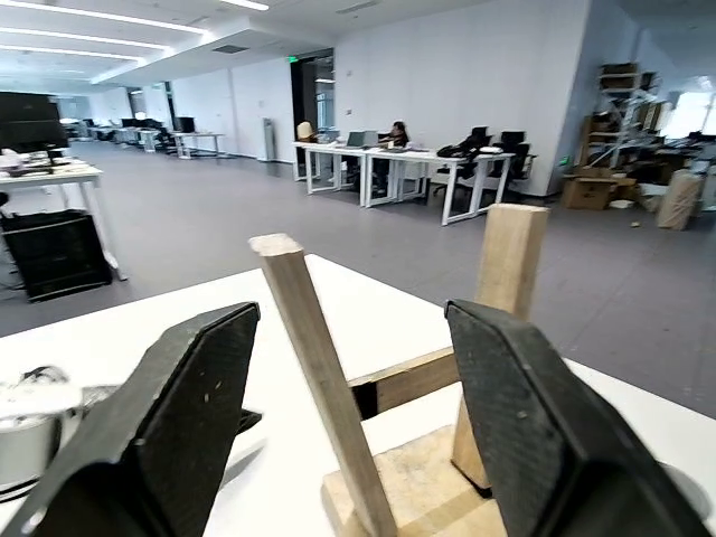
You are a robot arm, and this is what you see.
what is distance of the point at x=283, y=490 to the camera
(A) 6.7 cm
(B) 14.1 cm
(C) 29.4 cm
C
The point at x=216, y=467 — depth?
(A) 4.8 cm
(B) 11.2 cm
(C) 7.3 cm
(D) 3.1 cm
C
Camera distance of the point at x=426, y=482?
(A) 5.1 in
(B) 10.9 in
B
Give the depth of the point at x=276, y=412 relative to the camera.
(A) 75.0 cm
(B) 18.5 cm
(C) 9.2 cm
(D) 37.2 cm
D
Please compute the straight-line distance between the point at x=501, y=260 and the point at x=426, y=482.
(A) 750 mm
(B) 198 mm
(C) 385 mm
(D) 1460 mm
B
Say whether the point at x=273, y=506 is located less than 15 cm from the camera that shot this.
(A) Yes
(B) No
B
